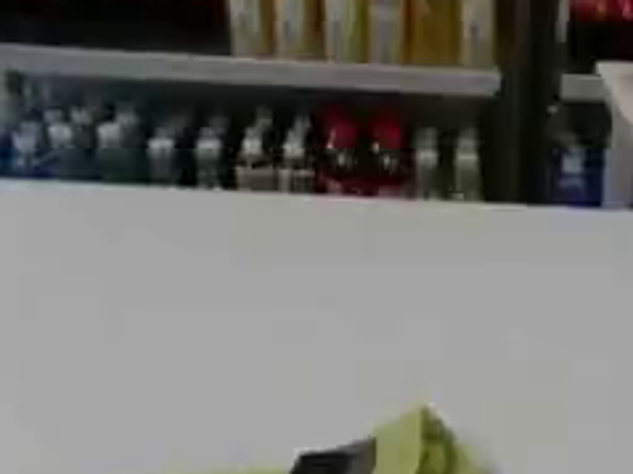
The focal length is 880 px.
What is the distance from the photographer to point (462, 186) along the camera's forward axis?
1.500 metres

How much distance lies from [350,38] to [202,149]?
315mm

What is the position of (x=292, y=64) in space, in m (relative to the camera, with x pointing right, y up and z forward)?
(-0.031, 0.270, 1.444)

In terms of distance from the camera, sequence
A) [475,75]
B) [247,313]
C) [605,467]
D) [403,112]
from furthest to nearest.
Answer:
1. [403,112]
2. [475,75]
3. [247,313]
4. [605,467]

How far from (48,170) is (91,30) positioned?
0.787ft

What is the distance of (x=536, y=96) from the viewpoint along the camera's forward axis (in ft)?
4.393

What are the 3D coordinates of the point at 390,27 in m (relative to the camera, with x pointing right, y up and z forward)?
(0.121, 0.334, 1.429)

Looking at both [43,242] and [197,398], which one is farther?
[43,242]

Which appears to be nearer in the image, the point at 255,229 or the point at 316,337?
the point at 316,337

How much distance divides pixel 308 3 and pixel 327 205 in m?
0.766

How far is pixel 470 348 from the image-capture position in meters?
0.542

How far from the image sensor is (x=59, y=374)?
1.757 ft

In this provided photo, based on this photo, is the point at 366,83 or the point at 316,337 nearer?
the point at 316,337

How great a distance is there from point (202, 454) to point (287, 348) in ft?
0.353

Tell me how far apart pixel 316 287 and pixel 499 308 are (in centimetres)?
12.7

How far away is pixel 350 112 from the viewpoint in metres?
1.625

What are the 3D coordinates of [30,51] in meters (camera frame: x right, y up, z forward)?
(-0.421, 0.281, 1.494)

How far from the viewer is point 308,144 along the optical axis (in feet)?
5.148

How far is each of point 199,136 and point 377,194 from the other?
1.085 feet

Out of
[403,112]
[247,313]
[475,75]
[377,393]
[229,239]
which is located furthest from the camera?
[403,112]

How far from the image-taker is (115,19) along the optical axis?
1520 mm

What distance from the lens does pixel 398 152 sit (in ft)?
5.033

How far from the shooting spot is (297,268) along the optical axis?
25.54 inches
